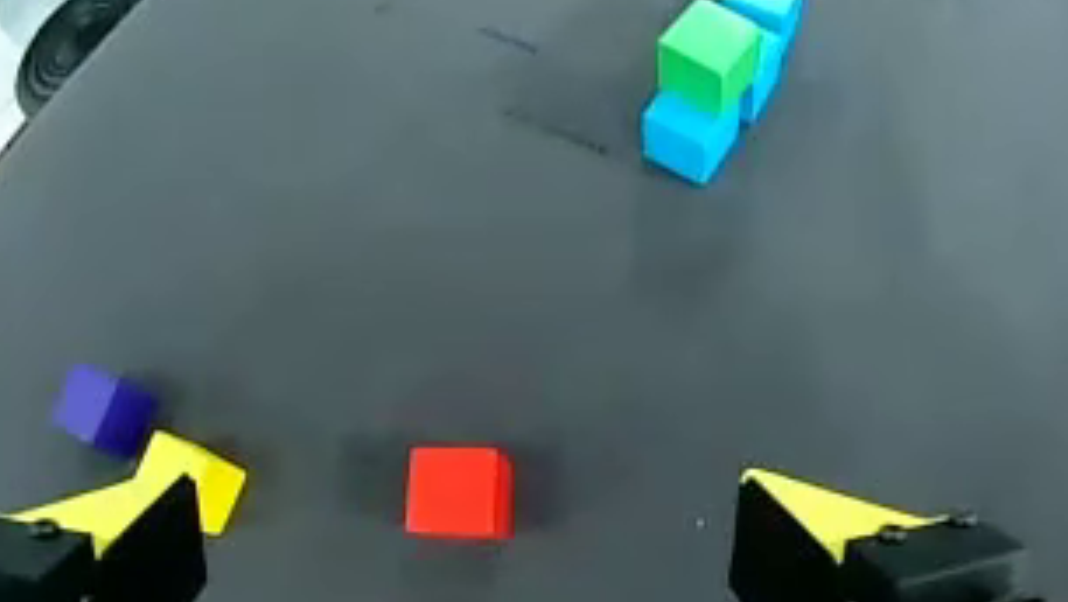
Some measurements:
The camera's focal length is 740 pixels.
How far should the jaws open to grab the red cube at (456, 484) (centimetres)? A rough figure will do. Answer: 3
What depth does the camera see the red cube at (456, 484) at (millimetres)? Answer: 232
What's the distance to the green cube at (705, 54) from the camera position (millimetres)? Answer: 256
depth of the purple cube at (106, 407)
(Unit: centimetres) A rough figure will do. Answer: 28
